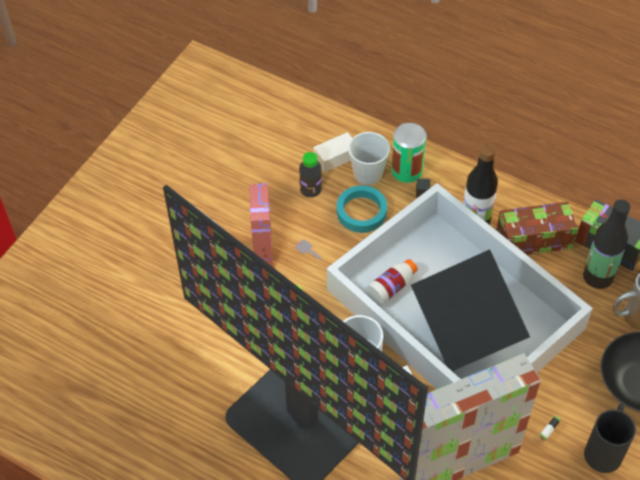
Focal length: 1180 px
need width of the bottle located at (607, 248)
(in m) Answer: approximately 0.06 m
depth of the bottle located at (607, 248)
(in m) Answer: approximately 2.19 m
